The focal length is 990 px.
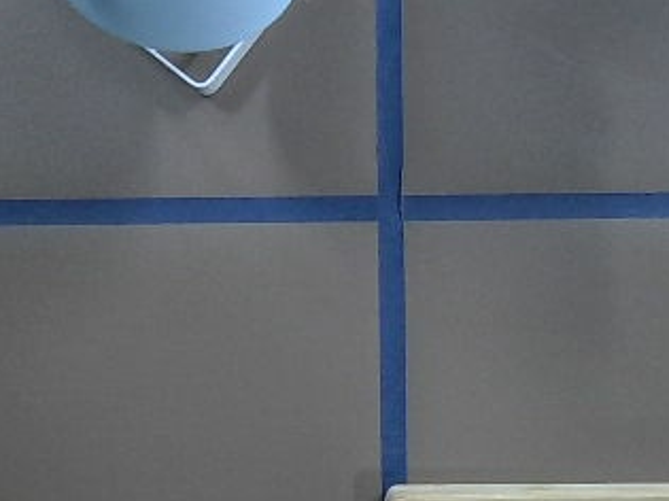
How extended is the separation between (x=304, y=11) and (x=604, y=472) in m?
0.209

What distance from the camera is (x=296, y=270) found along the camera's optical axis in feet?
1.236

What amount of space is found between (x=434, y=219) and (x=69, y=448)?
6.44 inches

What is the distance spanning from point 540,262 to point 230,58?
0.139 m

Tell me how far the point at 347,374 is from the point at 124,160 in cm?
11.7

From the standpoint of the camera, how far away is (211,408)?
37.4cm

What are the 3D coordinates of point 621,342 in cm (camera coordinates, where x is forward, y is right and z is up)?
(37.3, 11.0, -3.5)

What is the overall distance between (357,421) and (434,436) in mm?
30

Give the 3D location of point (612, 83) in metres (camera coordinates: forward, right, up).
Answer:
(0.379, 0.106, 0.063)

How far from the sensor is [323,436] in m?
0.373

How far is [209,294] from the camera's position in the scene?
0.377 meters

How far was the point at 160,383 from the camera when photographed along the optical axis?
14.77 inches

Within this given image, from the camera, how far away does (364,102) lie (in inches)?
14.96

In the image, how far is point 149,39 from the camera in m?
0.283

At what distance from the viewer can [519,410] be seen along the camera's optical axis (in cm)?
37.2

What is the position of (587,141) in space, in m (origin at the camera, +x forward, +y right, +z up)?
(0.377, 0.096, 0.042)

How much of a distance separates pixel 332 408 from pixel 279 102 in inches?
4.64

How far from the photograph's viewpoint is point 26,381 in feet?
1.234
